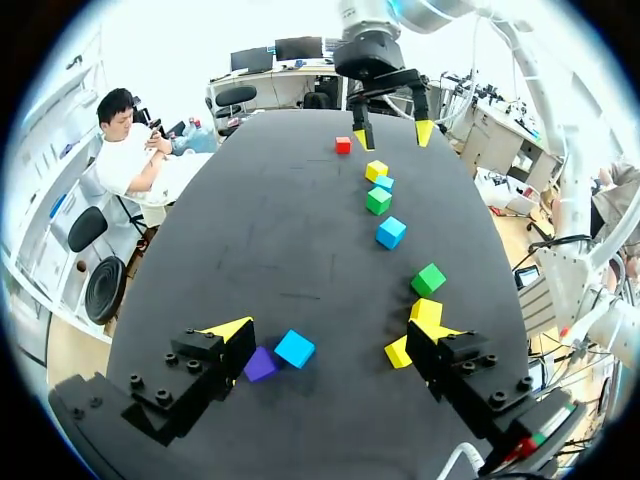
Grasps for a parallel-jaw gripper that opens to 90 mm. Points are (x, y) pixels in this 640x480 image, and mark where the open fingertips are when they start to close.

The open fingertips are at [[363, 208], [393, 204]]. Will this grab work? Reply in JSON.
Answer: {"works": true}

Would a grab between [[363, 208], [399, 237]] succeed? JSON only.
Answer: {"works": false, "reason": "slips"}

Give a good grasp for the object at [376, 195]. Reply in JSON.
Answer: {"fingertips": [[365, 193], [390, 217]]}

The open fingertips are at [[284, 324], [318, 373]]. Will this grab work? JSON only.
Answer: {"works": true}

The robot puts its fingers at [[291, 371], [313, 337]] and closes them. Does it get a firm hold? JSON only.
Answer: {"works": true}

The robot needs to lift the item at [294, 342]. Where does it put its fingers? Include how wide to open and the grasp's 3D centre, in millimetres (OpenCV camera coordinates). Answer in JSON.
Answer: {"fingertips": [[268, 333], [329, 367]], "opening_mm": 79, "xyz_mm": [-36, 118, 211]}

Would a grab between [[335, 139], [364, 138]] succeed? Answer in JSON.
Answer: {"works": false, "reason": "misses"}

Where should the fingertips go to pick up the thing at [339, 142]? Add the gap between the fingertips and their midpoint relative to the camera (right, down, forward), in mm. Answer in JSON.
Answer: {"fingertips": [[328, 148], [355, 147]], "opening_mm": 66, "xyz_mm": [29, -226, 457]}

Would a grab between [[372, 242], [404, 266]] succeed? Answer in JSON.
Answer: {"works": false, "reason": "misses"}

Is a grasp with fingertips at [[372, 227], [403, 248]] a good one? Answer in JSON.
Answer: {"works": true}

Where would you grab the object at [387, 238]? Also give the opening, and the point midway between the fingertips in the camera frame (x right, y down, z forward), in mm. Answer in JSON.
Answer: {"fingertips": [[376, 226], [404, 246]], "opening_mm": 52, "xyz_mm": [90, -12, 307]}

